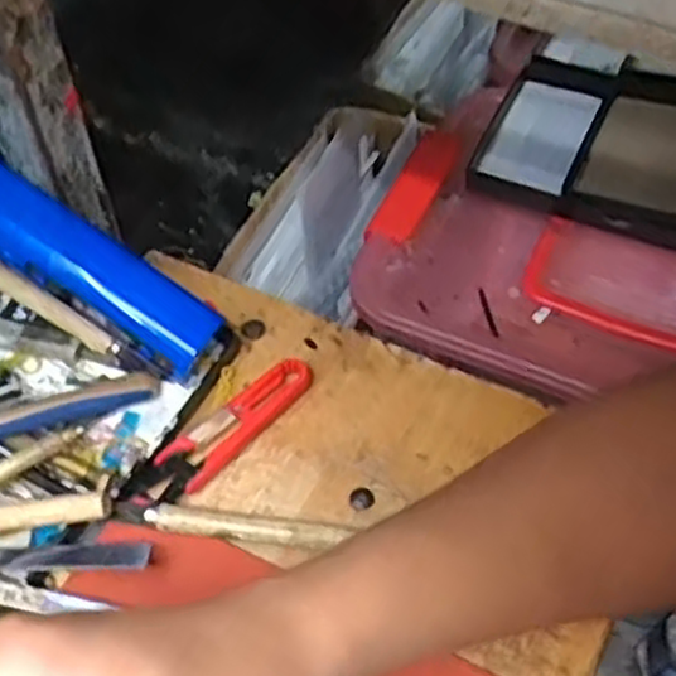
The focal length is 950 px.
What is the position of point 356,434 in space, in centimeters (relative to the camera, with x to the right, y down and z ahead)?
(0.9, 4.5, 43.8)

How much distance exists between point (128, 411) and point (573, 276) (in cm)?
24.9

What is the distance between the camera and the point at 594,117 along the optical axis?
561mm

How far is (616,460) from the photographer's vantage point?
0.336 m

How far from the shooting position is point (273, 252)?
610 millimetres

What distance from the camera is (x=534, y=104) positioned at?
23.11 inches

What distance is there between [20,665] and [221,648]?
2.01 inches

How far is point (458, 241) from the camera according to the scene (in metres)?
0.556

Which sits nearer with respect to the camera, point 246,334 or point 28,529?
point 28,529

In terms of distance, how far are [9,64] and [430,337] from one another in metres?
0.243

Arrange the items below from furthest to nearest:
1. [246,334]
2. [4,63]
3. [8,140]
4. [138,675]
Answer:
1. [246,334]
2. [8,140]
3. [4,63]
4. [138,675]

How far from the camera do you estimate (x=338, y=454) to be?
433mm

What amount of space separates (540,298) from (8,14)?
0.295 meters

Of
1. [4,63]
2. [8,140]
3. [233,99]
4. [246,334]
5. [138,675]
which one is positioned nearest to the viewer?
[138,675]

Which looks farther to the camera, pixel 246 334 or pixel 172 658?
pixel 246 334

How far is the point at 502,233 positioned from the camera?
1.840 feet

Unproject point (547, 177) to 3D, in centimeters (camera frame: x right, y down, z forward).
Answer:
(12.0, -9.2, 54.7)

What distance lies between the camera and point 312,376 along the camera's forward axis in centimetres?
45.5

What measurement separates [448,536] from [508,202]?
292 millimetres

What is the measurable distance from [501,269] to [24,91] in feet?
0.880

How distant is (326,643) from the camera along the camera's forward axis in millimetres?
273

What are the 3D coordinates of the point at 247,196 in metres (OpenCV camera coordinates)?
(-0.072, -0.113, 0.771)
